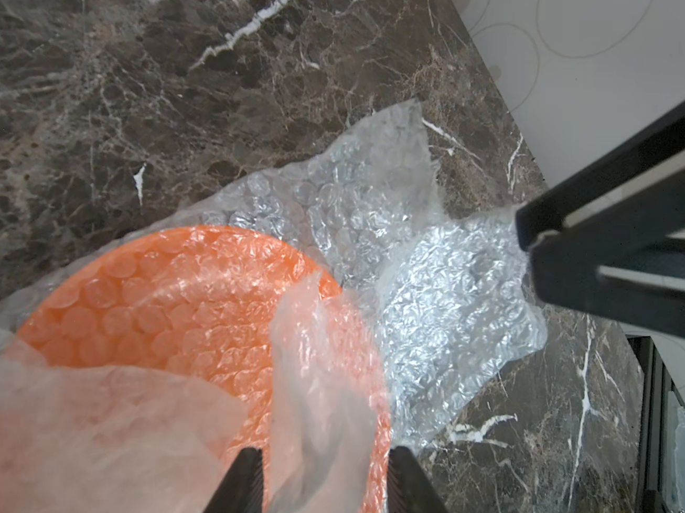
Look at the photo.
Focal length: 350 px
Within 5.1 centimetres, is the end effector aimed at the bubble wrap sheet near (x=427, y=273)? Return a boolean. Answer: False
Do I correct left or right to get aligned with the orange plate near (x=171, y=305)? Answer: Left.
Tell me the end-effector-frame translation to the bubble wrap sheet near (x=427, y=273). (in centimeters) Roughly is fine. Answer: Right: 7 centimetres, then down: 2 centimetres, then forward: 15 centimetres.
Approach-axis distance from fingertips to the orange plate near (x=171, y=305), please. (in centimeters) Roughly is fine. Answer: About 4 centimetres.
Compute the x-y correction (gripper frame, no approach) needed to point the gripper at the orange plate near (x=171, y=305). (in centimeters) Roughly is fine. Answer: Left: 5 centimetres, then up: 2 centimetres.
